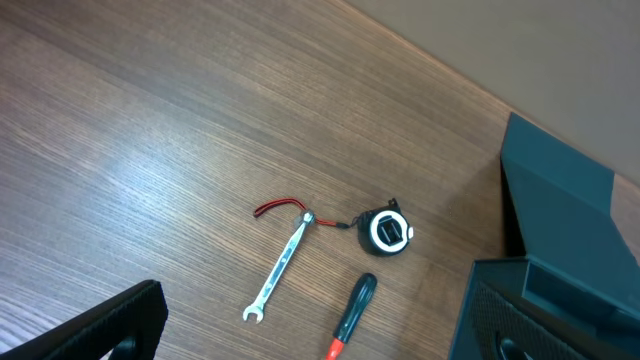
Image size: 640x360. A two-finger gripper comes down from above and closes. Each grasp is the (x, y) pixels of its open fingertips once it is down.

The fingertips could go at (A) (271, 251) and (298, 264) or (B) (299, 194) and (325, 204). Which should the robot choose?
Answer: A

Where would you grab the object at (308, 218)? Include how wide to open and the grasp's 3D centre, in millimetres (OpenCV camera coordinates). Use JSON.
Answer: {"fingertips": [[270, 252], [296, 267]], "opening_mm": 33, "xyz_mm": [-40, 85, 352]}

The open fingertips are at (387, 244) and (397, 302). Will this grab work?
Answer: No

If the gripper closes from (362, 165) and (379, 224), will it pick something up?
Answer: No

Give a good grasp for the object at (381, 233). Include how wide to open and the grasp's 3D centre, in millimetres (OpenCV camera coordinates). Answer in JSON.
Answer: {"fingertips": [[372, 202], [390, 263]], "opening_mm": 73, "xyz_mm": [71, 60, 380]}

